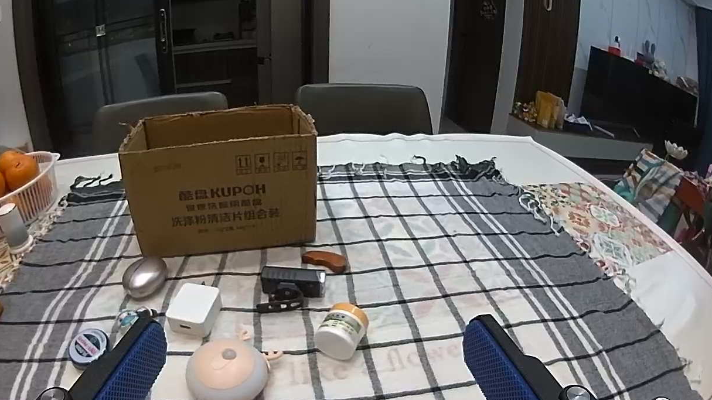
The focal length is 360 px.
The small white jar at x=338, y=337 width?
Roughly 37mm

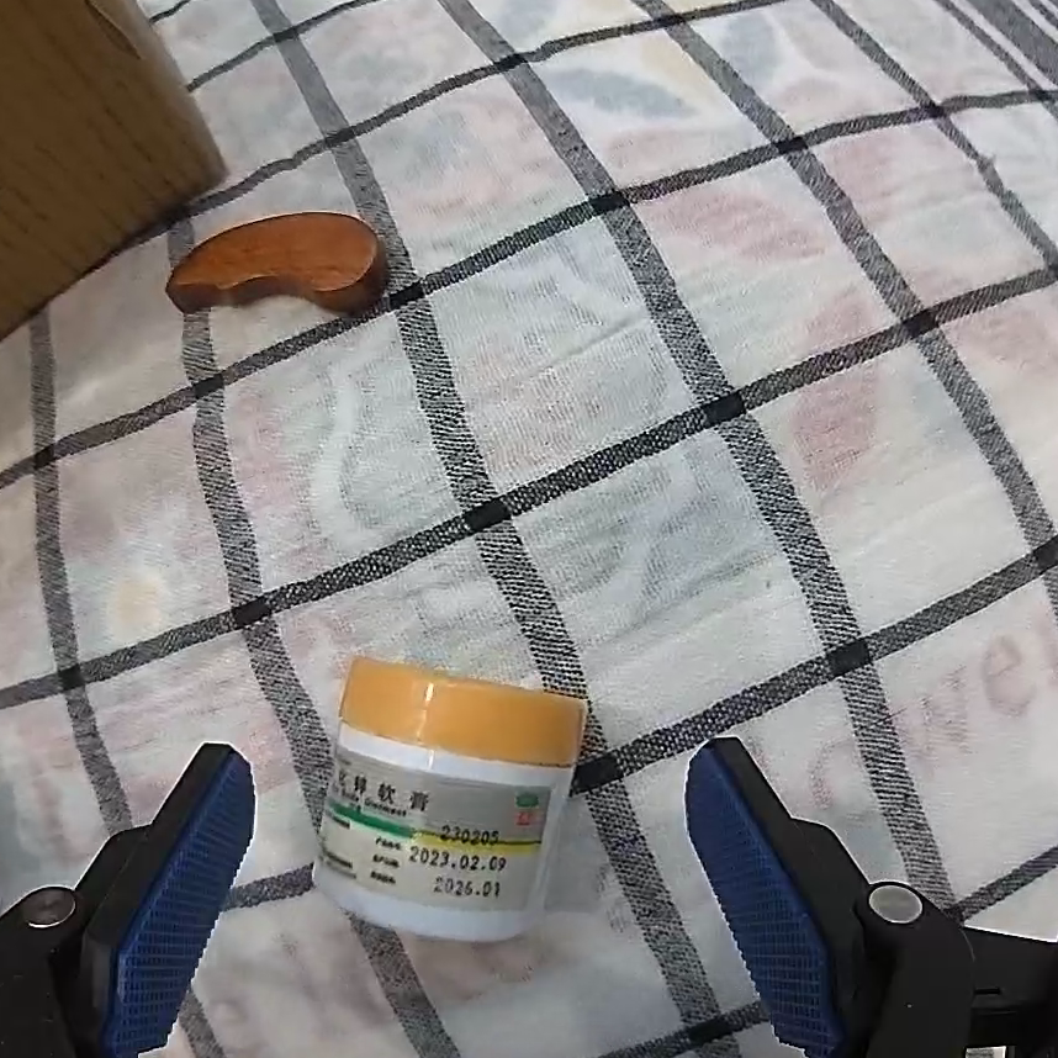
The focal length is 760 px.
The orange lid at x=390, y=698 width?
Roughly 11mm

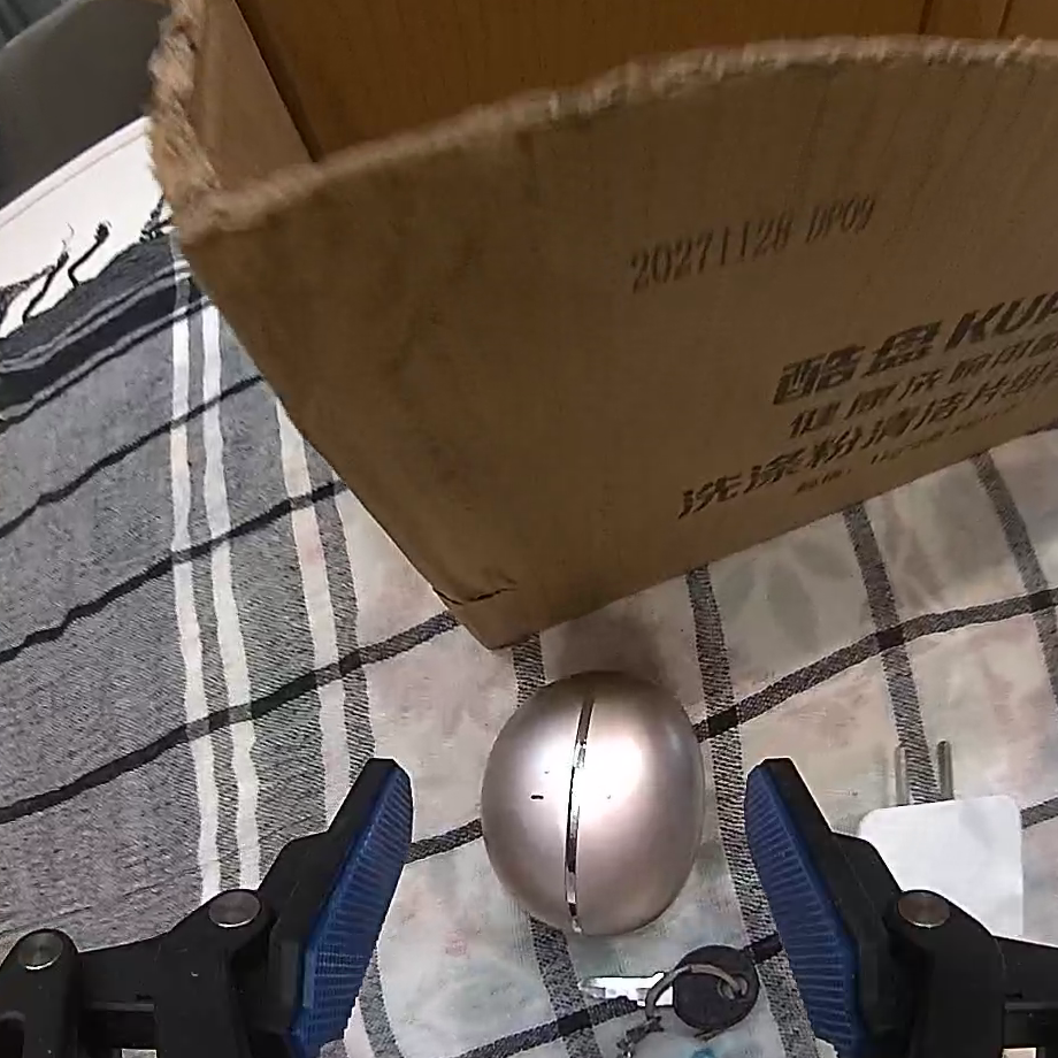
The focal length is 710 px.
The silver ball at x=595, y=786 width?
Roughly 50mm

